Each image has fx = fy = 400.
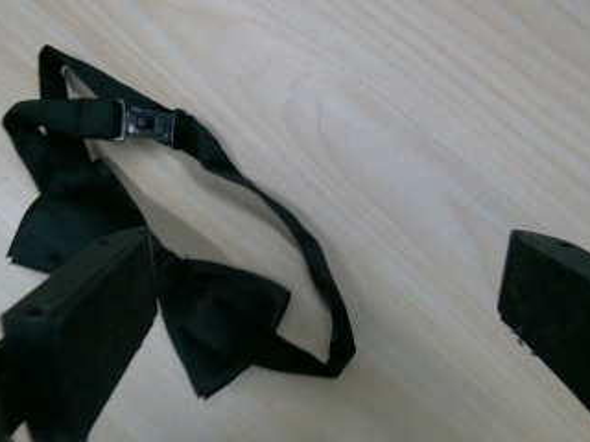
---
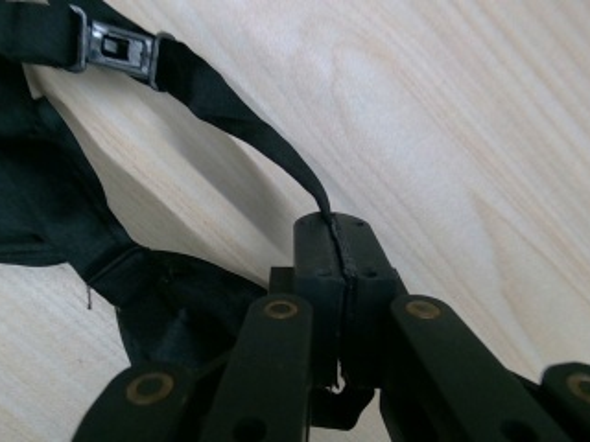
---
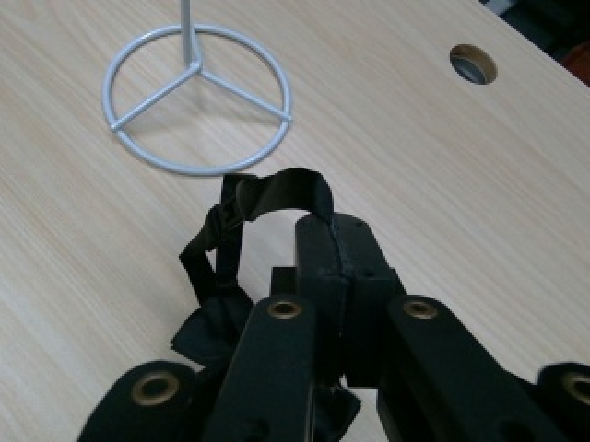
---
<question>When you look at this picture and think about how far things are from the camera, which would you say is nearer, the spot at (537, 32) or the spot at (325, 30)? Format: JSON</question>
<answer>{"result": "spot at (325, 30)"}</answer>
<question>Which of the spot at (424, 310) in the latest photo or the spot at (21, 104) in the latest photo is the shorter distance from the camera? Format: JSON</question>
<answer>{"result": "spot at (424, 310) in the latest photo"}</answer>
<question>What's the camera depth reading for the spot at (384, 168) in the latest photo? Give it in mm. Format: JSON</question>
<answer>{"result_mm": 309}</answer>
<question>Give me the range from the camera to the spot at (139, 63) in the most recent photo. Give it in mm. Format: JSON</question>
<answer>{"result_mm": 299}</answer>
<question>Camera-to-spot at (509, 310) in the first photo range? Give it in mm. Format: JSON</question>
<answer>{"result_mm": 92}</answer>
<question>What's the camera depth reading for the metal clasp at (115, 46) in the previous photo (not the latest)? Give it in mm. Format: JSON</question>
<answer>{"result_mm": 91}</answer>
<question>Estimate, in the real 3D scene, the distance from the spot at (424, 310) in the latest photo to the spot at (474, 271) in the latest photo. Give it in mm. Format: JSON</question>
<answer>{"result_mm": 242}</answer>
